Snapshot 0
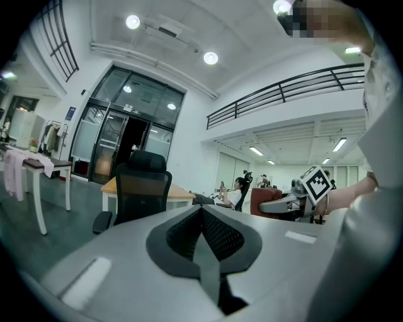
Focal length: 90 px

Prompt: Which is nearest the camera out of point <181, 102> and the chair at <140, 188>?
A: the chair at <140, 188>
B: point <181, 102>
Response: A

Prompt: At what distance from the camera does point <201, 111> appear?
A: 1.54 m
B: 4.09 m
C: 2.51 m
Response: B

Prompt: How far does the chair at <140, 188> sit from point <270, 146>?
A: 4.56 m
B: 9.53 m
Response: A

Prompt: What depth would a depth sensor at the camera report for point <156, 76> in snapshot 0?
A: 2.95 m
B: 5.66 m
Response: A

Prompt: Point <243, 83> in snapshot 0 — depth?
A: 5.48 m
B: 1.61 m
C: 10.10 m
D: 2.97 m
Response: D

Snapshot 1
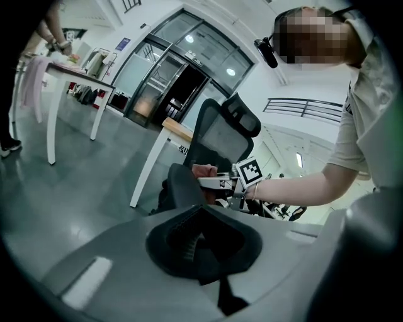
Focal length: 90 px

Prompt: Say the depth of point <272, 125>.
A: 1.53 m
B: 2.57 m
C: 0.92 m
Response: B

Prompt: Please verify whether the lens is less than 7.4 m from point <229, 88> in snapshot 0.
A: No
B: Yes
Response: B

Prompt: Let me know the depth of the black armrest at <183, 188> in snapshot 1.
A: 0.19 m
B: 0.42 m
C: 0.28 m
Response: A

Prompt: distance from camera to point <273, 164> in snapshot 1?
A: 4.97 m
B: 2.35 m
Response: A

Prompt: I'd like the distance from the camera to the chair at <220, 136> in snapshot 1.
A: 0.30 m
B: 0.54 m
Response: B

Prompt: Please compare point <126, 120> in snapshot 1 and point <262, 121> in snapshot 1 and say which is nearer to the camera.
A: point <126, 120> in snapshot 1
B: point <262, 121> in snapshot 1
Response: A

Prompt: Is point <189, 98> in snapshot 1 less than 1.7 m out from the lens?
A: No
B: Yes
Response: A

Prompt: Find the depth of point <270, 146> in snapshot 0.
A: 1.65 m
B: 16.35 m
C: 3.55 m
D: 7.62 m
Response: C

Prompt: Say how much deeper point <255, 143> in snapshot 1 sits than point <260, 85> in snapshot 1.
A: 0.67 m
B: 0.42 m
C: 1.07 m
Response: C

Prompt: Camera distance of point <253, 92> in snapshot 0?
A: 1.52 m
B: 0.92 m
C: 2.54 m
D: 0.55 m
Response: C

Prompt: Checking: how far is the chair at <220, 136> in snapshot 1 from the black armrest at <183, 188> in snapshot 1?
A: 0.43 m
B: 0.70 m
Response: A

